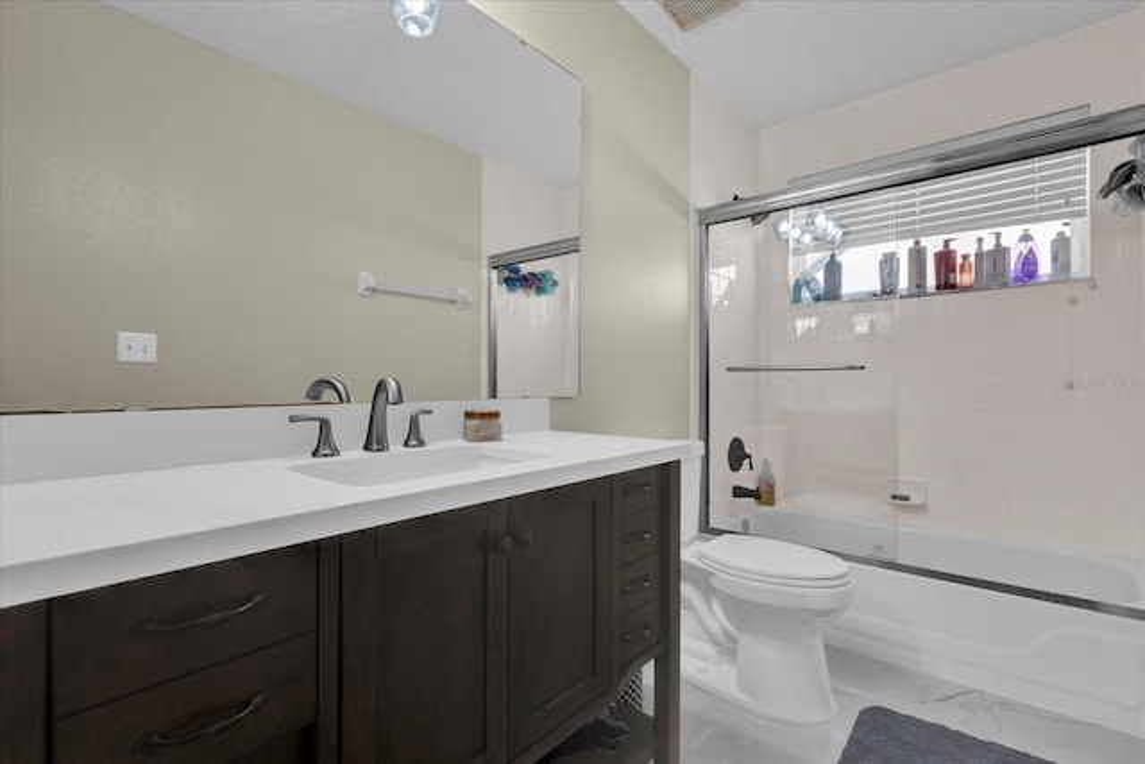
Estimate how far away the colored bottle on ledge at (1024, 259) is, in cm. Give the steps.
Endpoints: (1026, 228), (1021, 284)
Actual size ≈ 23.6 cm
Apparent size = √((1026 - 1021)² + (284 - 228)²) = 56 px
Focal length ≈ 570 px
Distance = focal length · actual size / apparent size = 570 · 23.6 / 56 = 240.2 cm
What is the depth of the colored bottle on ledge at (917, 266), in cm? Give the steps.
Endpoints: (917, 238), (917, 294)
Actual size ≈ 26.0 cm
Apparent size = 294 - 238 = 56 px
Distance = focal length · actual size / apparent size = 570 · 26.0 / 56 = 264.6 cm
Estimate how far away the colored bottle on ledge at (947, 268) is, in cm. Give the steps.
Endpoints: (944, 239), (947, 290)
Actual size ≈ 23.0 cm
Apparent size = √((947 - 944)² + (290 - 239)²) = 51 px
Distance = focal length · actual size / apparent size = 570 · 23.0 / 51 = 257.1 cm
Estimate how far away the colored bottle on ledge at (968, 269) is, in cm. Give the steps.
Endpoints: (967, 254), (966, 288)
Actual size ≈ 15.3 cm
Apparent size = √((967 - 966)² + (288 - 254)²) = 34 px
Distance = focal length · actual size / apparent size = 570 · 15.3 / 34 = 256.5 cm
